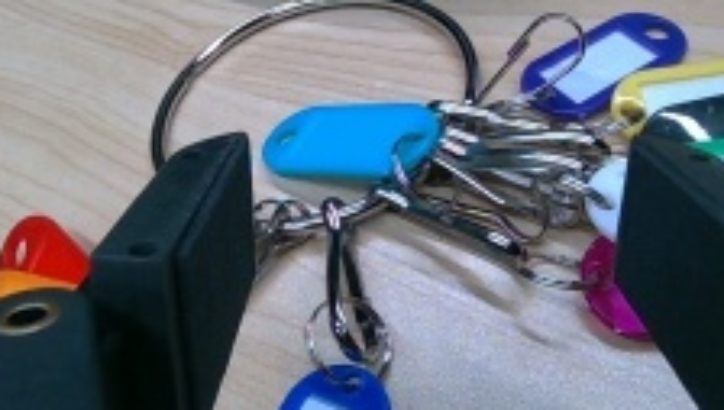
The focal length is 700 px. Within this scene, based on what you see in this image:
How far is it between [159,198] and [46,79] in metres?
0.151

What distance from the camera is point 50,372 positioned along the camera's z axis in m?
0.061

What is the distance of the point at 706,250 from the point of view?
0.080 meters

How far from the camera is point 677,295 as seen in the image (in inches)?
3.41

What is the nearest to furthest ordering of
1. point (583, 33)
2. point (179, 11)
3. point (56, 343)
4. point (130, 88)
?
point (56, 343) < point (583, 33) < point (130, 88) < point (179, 11)

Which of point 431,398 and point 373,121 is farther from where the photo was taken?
point 373,121

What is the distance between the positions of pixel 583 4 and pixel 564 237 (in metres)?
0.081

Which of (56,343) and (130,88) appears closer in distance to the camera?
(56,343)

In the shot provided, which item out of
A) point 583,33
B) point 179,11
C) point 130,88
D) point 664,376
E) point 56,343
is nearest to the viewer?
point 56,343

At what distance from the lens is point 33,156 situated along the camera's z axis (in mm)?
189

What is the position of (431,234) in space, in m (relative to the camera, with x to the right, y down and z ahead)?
(0.015, 0.006, 0.151)

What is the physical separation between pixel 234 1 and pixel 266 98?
50 mm

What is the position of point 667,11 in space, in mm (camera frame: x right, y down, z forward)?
(82, -52, 184)

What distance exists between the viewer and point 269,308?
0.147 meters

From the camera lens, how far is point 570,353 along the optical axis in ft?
0.425

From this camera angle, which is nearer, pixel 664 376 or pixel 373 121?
pixel 664 376

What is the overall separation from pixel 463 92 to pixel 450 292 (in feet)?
0.194

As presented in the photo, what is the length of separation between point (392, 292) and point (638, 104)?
0.224 ft

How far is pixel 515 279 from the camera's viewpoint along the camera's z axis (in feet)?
0.464

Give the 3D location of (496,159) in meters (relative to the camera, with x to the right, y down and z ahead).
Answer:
(0.029, -0.010, 0.148)

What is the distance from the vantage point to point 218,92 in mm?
193

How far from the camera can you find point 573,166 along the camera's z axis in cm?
14.0

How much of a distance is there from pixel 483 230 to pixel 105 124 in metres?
0.112
